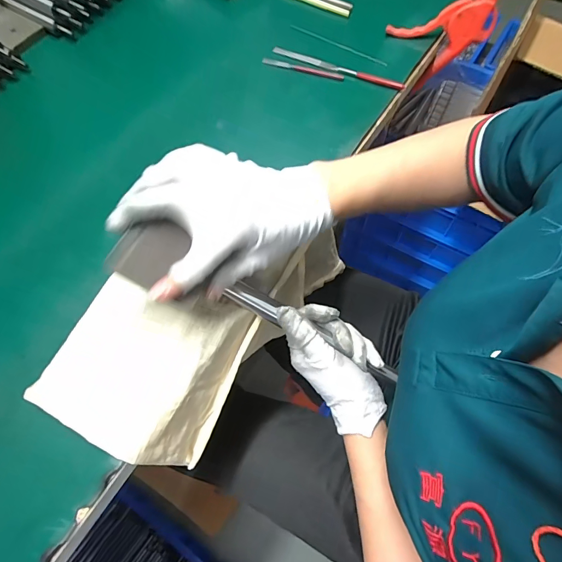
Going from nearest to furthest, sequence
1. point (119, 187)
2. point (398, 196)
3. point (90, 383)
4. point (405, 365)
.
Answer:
point (405, 365), point (90, 383), point (398, 196), point (119, 187)

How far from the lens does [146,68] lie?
21.30 inches

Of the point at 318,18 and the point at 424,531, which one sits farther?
the point at 318,18

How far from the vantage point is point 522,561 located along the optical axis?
154 mm

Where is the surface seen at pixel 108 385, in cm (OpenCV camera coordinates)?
(-13.8, 8.5, 30.0)

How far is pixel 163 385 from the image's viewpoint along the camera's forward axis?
0.989 feet

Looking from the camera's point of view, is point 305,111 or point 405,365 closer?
point 405,365

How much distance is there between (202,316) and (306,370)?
105 mm

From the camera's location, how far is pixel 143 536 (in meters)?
0.807

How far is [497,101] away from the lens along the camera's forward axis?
0.701 m

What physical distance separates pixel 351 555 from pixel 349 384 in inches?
8.39

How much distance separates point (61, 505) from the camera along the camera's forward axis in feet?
0.885

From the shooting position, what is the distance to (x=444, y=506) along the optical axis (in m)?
0.193

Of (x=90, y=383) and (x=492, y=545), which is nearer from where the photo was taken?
(x=492, y=545)

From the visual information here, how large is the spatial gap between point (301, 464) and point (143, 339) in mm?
242

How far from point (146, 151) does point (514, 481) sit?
1.547 ft

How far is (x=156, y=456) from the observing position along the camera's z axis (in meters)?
0.295

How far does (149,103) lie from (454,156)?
394mm

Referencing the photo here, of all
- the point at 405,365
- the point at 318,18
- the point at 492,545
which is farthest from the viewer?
the point at 318,18

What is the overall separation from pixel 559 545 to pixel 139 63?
65.5cm

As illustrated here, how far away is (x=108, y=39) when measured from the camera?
54.0cm

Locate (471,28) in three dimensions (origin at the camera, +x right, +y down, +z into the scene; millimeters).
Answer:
(240, -314, 463)

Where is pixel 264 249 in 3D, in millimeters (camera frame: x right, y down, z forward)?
(-12, -23, 285)
